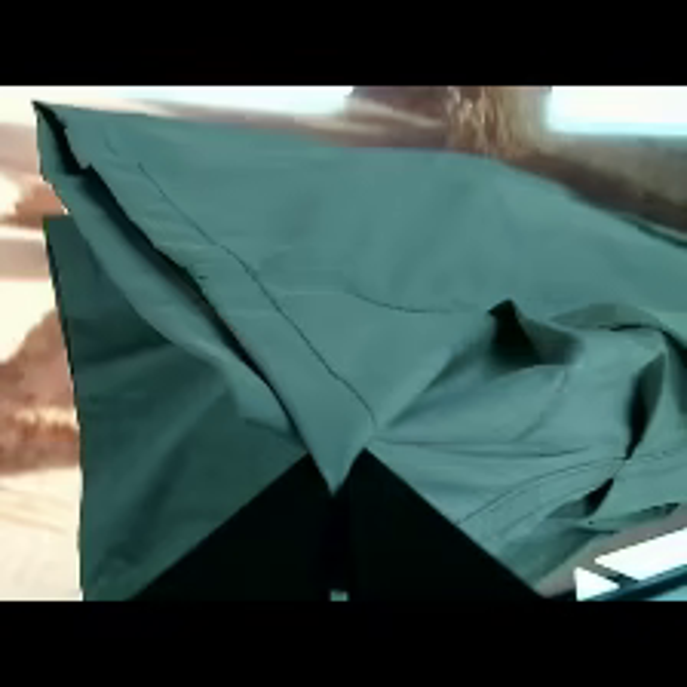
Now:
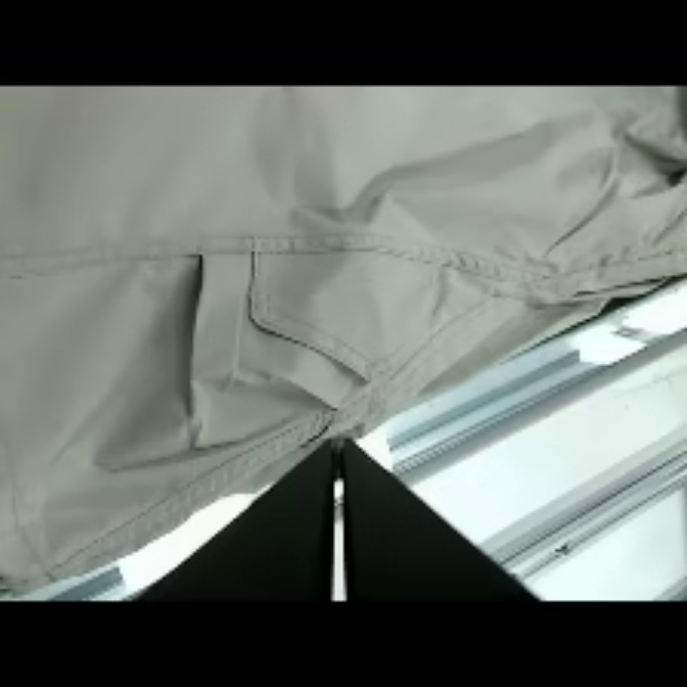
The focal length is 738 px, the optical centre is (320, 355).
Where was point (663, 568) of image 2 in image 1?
out of view
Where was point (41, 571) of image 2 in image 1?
out of view
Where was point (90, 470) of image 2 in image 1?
out of view
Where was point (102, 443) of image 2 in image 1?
out of view
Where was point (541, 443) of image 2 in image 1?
out of view
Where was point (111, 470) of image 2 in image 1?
out of view
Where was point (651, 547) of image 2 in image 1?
out of view
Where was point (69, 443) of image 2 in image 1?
out of view
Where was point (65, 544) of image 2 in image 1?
out of view
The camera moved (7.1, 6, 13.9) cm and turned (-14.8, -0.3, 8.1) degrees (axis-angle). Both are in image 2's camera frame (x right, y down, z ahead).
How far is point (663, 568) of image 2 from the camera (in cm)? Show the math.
Match in image 1: out of view, so can't triangulate
Depth by eye: about 53.5 cm
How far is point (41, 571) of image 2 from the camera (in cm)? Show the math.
Match in image 1: out of view, so can't triangulate
Depth by eye: about 30.7 cm
